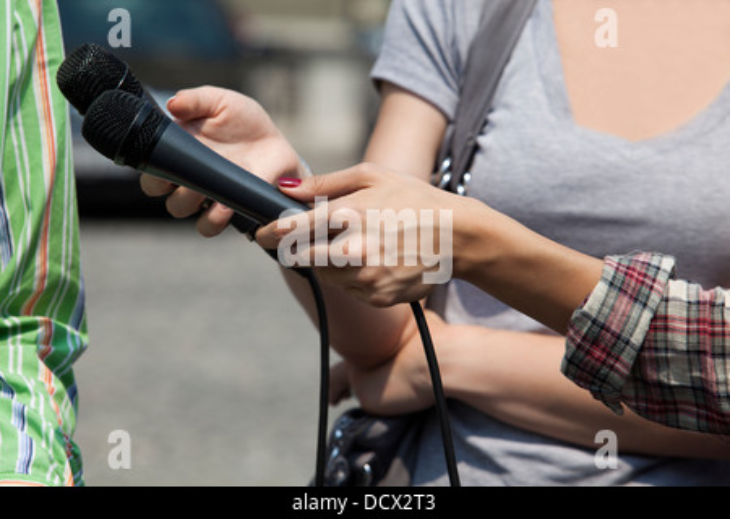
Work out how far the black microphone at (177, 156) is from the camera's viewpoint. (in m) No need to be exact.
1.2 metres
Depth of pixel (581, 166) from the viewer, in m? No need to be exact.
1.4 metres
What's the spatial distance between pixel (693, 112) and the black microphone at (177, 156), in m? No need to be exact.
0.5 metres
